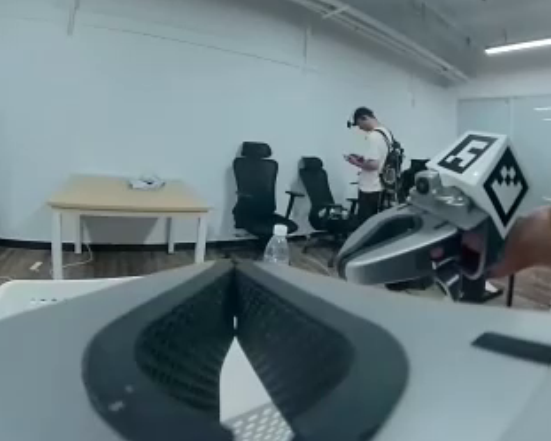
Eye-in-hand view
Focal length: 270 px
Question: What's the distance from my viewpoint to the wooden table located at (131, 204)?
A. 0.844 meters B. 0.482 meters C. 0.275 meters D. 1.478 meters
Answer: D

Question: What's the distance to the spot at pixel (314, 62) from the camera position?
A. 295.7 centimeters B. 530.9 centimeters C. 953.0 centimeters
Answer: A

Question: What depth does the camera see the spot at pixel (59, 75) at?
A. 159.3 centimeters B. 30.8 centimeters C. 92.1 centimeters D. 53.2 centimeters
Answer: A

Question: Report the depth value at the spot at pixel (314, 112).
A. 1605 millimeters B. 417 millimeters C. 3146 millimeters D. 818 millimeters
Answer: C

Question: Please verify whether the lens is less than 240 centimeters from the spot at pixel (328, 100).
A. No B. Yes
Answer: A

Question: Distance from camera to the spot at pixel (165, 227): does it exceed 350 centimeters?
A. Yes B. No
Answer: B

